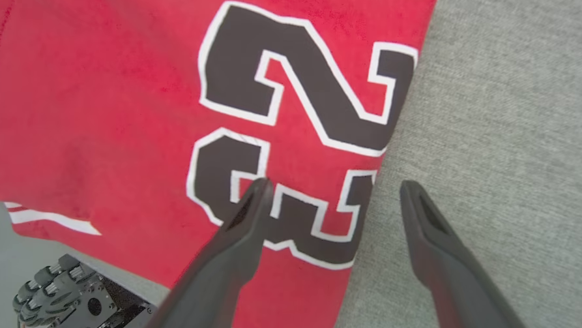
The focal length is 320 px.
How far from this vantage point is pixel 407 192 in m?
0.096

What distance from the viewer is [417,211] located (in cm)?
8.8

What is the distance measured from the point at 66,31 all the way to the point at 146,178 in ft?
0.278

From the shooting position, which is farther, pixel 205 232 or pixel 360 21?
pixel 205 232

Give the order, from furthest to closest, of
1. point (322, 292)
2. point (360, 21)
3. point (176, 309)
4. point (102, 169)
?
point (102, 169)
point (322, 292)
point (360, 21)
point (176, 309)

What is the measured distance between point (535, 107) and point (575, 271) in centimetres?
6.8

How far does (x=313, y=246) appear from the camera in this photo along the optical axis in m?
0.127

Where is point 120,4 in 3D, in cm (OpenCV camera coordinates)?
(-7.4, -7.0, 14.3)

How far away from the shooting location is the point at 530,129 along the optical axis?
0.115 metres

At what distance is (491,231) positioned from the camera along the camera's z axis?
12.4 centimetres

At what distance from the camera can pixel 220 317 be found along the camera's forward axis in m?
0.070

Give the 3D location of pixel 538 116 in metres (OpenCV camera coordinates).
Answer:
(0.096, -0.019, 0.114)

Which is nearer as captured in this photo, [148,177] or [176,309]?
[176,309]

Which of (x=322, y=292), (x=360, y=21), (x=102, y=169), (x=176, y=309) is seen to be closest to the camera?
(x=176, y=309)

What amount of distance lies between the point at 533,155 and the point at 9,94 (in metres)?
0.256

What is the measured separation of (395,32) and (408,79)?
0.017 m

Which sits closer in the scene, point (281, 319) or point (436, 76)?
point (436, 76)

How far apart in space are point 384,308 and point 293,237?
0.058m

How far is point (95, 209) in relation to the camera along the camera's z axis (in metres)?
0.172

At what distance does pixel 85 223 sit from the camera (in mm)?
176

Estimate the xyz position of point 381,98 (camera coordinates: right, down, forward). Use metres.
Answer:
(0.032, -0.023, 0.109)

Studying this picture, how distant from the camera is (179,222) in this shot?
0.157 m

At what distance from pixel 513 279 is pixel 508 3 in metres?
0.112
